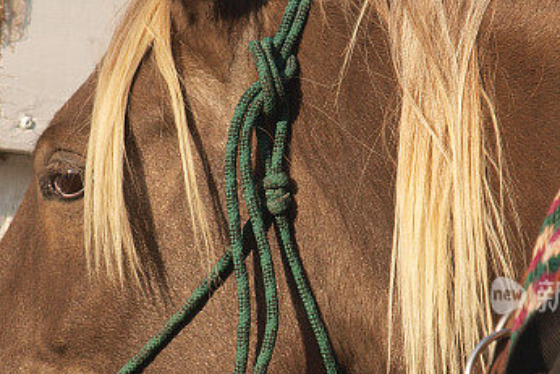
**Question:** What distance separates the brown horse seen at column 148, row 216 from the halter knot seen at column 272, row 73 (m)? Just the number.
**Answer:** 0.15

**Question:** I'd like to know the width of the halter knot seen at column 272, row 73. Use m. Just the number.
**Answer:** 0.03

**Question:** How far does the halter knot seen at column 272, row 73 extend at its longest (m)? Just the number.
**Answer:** 0.06

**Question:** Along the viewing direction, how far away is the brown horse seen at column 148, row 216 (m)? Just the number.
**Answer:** 1.66

